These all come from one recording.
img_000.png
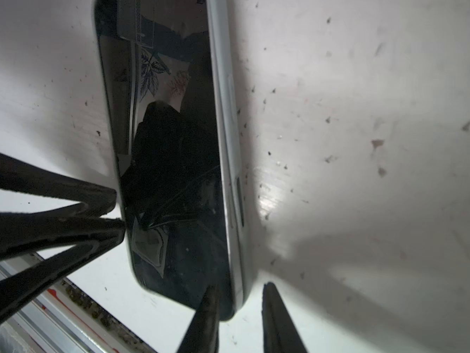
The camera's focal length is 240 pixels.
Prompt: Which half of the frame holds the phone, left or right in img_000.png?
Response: Left.

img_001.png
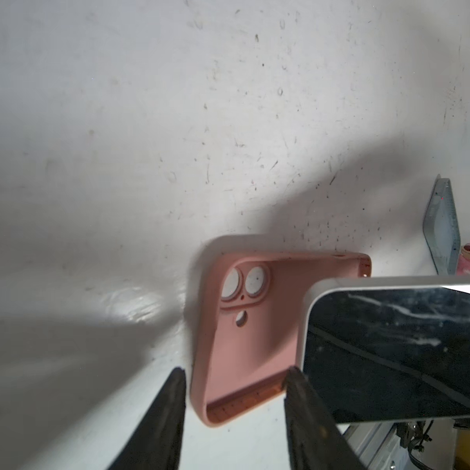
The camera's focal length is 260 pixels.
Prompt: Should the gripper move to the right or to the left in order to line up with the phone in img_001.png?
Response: Right.

